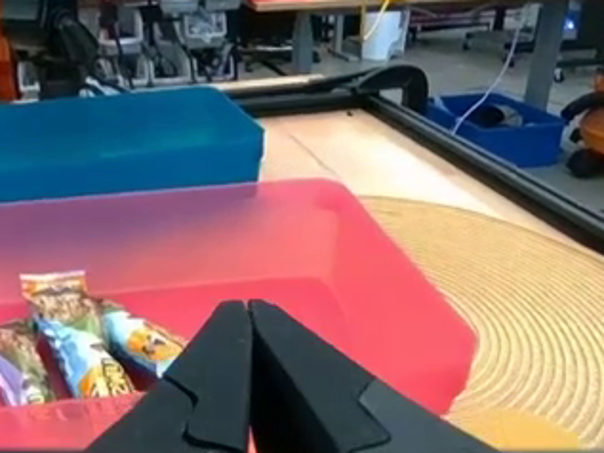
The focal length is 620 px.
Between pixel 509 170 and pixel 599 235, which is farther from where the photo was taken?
pixel 509 170

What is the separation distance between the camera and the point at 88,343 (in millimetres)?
291

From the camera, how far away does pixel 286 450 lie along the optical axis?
0.08 m

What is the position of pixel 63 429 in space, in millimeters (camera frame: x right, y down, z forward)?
(-83, 71, 203)

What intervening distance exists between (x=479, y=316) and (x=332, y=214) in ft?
0.34

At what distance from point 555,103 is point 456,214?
302.4cm

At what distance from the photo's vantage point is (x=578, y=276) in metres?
0.43

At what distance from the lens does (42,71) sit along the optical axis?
2.080 feet

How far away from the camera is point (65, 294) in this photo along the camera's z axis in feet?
1.07

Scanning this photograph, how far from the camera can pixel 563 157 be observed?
2.86 meters

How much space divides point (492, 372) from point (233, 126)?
1.026 feet

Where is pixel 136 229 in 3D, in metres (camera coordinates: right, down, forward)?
(-0.104, 0.002, 0.375)

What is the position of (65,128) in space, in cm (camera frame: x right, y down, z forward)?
(-22.4, -9.3, 55.2)

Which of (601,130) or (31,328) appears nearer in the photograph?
(31,328)

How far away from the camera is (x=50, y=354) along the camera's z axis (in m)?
0.31

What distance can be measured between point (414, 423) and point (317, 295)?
1.074ft

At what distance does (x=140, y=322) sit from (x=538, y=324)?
0.738 ft

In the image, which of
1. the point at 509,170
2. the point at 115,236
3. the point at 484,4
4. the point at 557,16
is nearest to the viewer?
the point at 115,236

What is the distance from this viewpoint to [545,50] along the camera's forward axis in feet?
10.02

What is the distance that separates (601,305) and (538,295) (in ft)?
0.11

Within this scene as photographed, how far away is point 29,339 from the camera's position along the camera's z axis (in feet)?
1.00

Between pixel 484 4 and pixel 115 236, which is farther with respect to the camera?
pixel 484 4

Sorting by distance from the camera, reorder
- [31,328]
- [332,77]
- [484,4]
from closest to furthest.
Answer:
[31,328] → [332,77] → [484,4]
